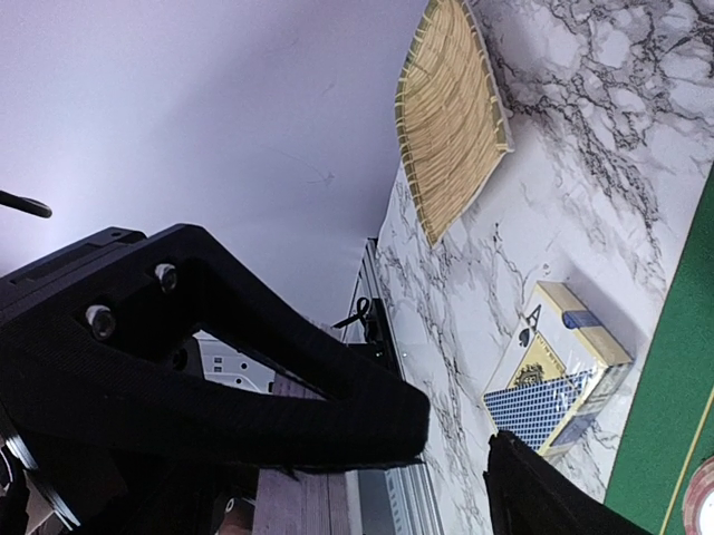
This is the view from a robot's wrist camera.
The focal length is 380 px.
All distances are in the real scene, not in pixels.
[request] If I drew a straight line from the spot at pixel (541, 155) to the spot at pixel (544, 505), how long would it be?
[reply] 0.205 meters
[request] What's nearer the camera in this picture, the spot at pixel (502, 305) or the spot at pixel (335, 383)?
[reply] the spot at pixel (335, 383)
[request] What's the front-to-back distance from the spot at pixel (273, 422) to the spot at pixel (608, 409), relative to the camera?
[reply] 0.088 meters
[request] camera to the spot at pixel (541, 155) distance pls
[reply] 0.209 meters
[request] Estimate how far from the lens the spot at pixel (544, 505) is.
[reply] 0.060 meters
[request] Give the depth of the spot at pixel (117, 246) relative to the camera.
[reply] 0.091 meters
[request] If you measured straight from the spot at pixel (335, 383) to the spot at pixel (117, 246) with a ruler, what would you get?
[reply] 0.068 meters
